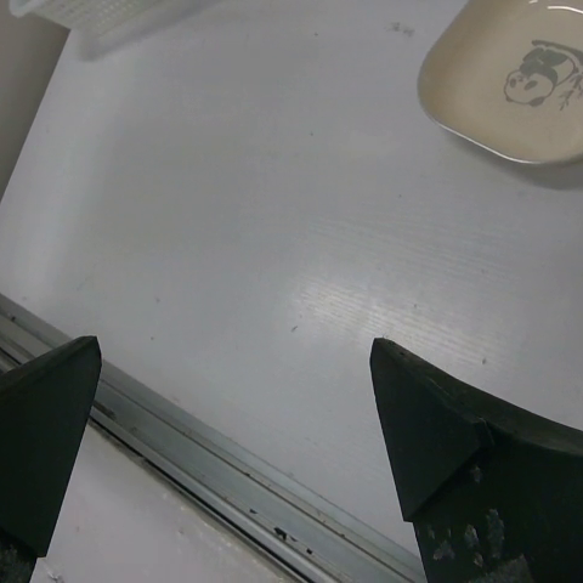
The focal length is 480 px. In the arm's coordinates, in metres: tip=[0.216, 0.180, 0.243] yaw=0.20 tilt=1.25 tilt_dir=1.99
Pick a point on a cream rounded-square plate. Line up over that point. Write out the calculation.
Cream rounded-square plate: at (525, 78)
Where the gripper would land: (426, 399)
Error right in the picture ≈ 0.095 m
Error up in the picture ≈ 0.224 m
Picture right, in the arm's axes = (cos(yaw), sin(yaw)) = (cos(0.20), sin(0.20)) = (0.980, 0.199)
Picture up, in the arm's axes = (-sin(yaw), cos(yaw)) = (-0.199, 0.980)
Move = error right × picture right + error up × picture up = 0.095 × (0.980, 0.199) + 0.224 × (-0.199, 0.980) = (0.049, 0.238) m
New position = tip + move = (0.216, 0.180) + (0.049, 0.238) = (0.265, 0.418) m
Length of the move = √(0.049² + 0.238²) = 0.243 m
Lined up before moving (within 0.02 m)? 0.243 ≥ 0.02, so no
